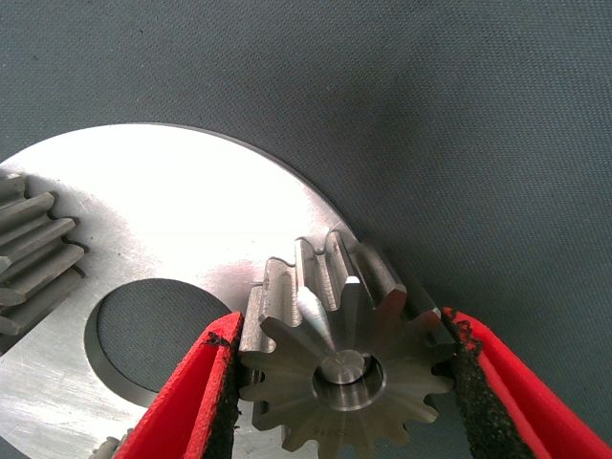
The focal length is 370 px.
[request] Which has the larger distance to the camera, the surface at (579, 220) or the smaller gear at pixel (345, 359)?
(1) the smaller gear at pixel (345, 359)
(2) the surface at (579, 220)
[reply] (2)
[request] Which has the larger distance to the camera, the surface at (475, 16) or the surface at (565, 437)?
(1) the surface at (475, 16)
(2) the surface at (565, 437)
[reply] (1)
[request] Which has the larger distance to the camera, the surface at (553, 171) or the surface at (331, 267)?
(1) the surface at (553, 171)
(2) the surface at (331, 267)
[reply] (1)
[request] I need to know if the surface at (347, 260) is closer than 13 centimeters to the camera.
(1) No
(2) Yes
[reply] (2)
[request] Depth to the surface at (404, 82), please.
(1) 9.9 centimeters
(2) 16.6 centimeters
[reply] (1)
